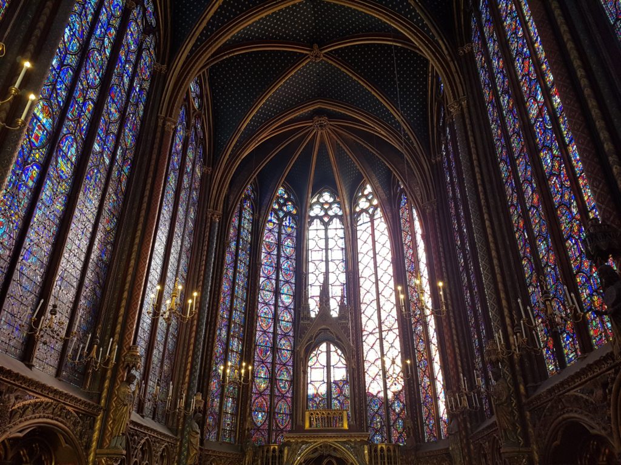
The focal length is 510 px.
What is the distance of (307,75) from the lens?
20797mm

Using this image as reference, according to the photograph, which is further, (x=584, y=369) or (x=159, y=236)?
(x=159, y=236)

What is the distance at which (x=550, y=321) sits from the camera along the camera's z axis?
357 inches

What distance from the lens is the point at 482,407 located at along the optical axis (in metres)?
14.1

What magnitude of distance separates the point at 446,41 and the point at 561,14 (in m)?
7.38

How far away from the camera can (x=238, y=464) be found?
18.0 metres

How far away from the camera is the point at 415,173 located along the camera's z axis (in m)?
20.2

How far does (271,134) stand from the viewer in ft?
72.5

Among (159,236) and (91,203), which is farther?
(159,236)

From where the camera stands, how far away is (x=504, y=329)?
11180mm

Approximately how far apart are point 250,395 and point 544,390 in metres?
13.2

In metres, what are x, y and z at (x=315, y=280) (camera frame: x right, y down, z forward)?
(0.22, 2.30, 24.09)

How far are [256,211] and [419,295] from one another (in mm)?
14164

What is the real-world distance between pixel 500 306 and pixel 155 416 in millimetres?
9910

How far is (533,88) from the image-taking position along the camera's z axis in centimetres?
1055

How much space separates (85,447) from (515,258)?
10.0 meters

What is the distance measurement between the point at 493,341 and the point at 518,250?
2.15m

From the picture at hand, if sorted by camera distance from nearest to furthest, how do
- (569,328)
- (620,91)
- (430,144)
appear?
(620,91) → (569,328) → (430,144)

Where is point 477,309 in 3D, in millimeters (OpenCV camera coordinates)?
(4719, 2184, 14266)

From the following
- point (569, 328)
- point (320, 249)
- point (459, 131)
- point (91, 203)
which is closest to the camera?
point (569, 328)

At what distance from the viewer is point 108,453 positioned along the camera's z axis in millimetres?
10156

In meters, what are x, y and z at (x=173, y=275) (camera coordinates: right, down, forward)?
(-4.42, 1.38, 16.25)

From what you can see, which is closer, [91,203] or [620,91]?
[620,91]
